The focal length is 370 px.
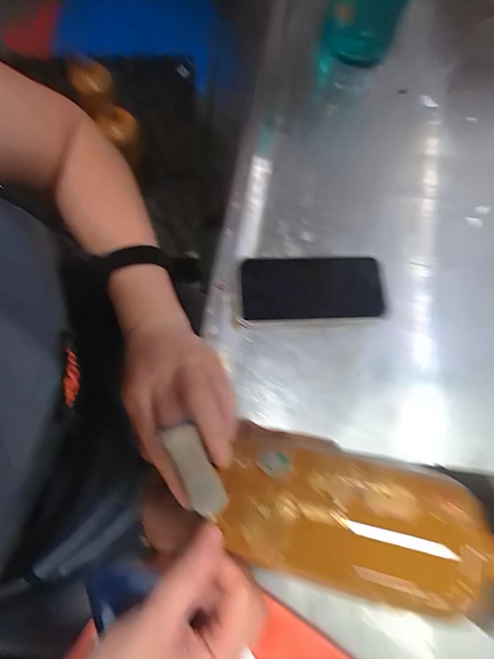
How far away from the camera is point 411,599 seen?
0.22m

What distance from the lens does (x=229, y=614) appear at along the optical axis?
21.9 centimetres

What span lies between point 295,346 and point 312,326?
0.089 ft

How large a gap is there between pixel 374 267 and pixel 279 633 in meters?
0.34

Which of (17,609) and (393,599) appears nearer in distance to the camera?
(393,599)

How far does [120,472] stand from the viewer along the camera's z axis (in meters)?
0.34

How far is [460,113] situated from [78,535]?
0.67 meters

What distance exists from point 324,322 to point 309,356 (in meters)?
0.04

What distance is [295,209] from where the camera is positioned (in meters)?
0.42

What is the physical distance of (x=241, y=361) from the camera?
0.37 meters

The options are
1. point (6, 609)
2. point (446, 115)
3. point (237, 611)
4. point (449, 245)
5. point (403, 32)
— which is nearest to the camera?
point (237, 611)

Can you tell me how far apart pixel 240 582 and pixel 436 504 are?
13.0cm

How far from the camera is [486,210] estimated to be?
0.44 meters

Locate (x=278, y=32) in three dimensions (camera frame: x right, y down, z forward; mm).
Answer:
(57, -548, 685)

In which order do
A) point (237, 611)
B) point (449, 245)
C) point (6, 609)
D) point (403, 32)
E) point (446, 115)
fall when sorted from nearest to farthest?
point (237, 611) → point (6, 609) → point (449, 245) → point (446, 115) → point (403, 32)

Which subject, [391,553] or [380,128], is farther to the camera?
[380,128]

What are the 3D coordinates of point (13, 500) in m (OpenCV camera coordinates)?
(-0.148, 0.108, 0.234)

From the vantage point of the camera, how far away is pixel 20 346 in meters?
0.22

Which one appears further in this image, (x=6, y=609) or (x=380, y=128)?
(x=380, y=128)

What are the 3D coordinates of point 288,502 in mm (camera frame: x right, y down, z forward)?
(26, 106, 227)

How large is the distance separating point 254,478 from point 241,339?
0.16 metres

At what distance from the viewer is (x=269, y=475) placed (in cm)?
23.7

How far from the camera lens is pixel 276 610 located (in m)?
0.30
